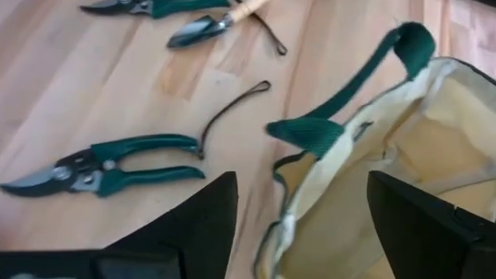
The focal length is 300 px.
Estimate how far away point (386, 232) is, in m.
0.092
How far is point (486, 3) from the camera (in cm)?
47.5
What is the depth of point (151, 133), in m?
0.293
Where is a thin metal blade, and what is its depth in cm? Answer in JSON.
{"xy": [203, 28], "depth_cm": 34.8}
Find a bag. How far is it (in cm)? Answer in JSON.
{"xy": [446, 133], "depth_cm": 24.2}
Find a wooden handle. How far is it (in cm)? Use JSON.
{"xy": [248, 5], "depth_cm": 37.1}
